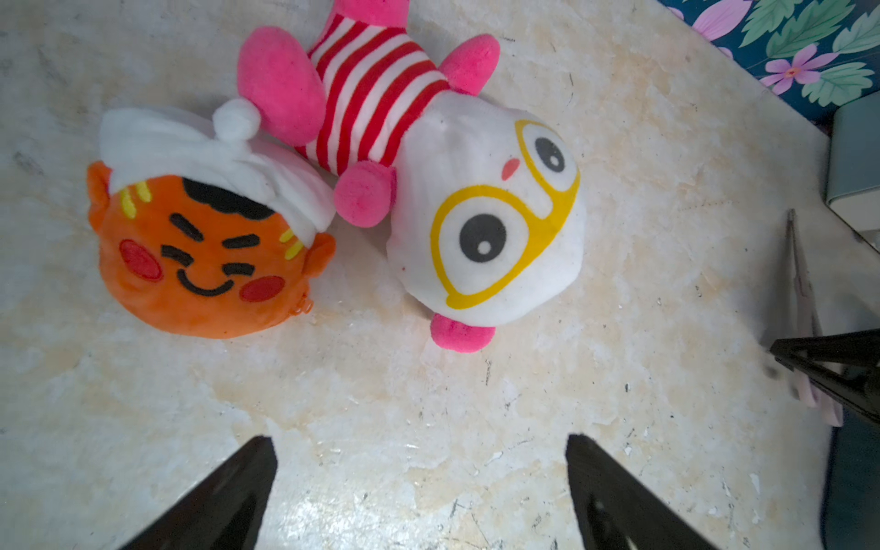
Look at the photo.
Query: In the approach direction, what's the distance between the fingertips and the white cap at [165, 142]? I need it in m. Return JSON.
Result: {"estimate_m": 0.065}
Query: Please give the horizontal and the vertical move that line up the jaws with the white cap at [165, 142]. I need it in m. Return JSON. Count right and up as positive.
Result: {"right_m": -0.100, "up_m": 0.078}
